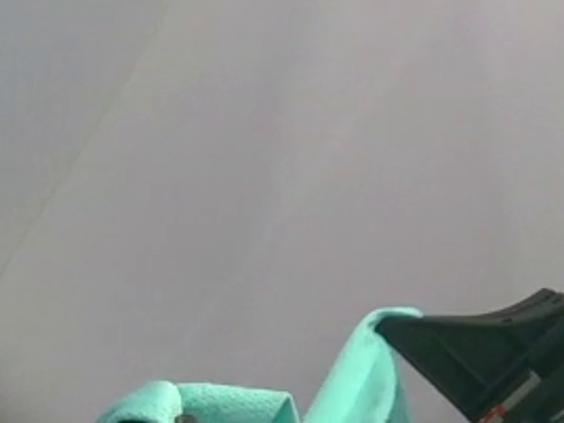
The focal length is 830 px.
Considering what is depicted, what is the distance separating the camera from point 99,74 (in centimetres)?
91.5

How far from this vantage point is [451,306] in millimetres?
879

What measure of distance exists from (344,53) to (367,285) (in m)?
0.24

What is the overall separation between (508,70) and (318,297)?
11.62 inches

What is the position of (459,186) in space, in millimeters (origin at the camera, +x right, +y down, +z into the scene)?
(177, -23, 878)

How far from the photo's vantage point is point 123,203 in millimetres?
974

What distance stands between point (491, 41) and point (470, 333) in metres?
0.41

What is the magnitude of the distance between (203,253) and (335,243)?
6.03 inches

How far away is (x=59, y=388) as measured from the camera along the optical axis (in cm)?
99.7

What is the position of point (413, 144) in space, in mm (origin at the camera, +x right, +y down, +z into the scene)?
(132, -66, 889)

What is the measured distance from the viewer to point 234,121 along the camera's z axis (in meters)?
0.94

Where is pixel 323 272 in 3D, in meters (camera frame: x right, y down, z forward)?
(0.043, 0.068, 0.918)

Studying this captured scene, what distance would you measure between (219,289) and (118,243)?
137 millimetres

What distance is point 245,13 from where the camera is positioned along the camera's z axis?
92.9 centimetres

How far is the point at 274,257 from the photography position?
36.64 inches

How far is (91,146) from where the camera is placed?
98.0 centimetres

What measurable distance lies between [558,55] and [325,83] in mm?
225

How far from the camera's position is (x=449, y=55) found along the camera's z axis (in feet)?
2.88

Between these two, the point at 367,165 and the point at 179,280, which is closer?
the point at 367,165
